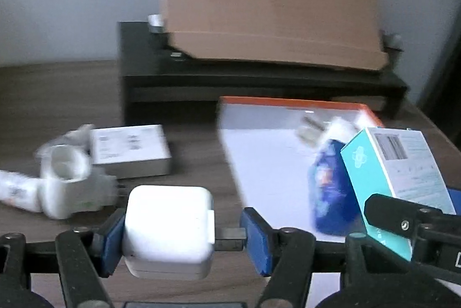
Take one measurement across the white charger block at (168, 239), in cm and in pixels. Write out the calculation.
Real span ~ 4.5 cm
Edge pixels: (167, 280), (170, 185)
Span in pixels = sqrt((170 - 167)**2 + (280 - 185)**2) = 95 px
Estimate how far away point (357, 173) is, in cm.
17.9
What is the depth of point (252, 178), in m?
0.345
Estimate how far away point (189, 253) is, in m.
0.127
